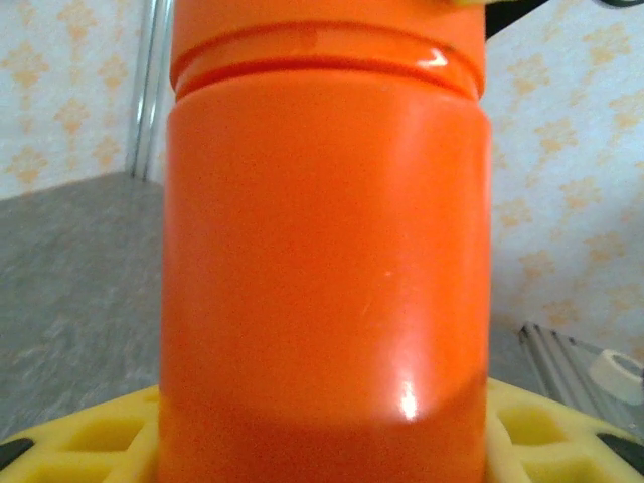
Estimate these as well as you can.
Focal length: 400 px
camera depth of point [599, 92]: 53.3 centimeters
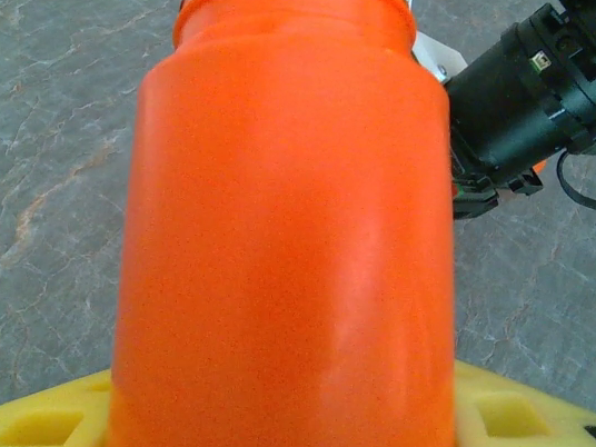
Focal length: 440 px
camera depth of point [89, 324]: 22.1 centimeters
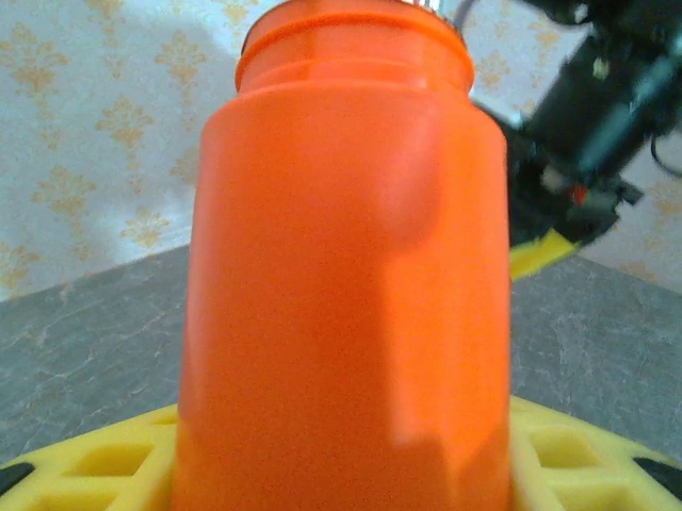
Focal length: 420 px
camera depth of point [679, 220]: 53.7 centimeters
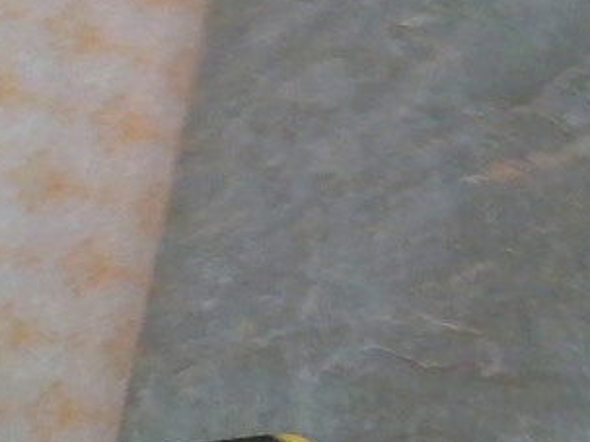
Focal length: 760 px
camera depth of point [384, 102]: 47.8 centimeters
